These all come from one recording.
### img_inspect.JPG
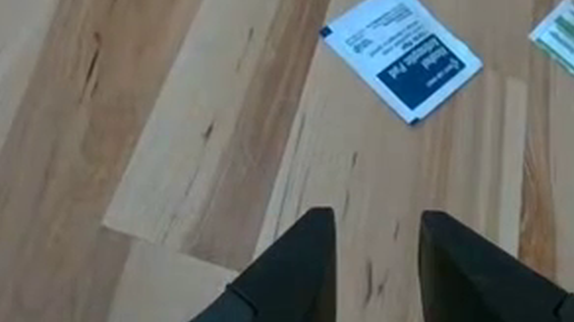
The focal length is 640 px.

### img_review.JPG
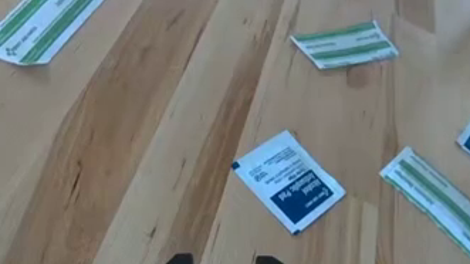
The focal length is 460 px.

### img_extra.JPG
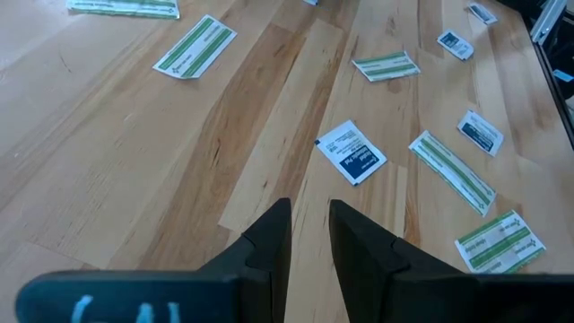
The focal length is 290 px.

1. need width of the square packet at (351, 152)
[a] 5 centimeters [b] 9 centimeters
a
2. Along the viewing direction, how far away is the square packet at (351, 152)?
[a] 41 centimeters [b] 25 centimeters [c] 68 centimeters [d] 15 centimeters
b
